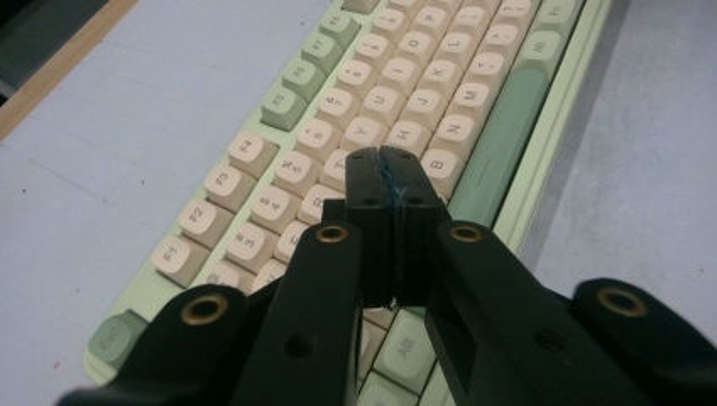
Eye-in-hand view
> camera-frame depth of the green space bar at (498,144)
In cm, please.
The depth is 14.7 cm.
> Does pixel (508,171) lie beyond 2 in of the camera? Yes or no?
yes
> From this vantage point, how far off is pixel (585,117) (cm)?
Maybe 17.3 cm.
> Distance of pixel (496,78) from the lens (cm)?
The camera is 16.2 cm from pixel (496,78).
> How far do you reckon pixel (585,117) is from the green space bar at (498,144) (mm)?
Roughly 61 mm.
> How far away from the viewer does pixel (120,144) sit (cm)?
I'd estimate 25.8 cm.
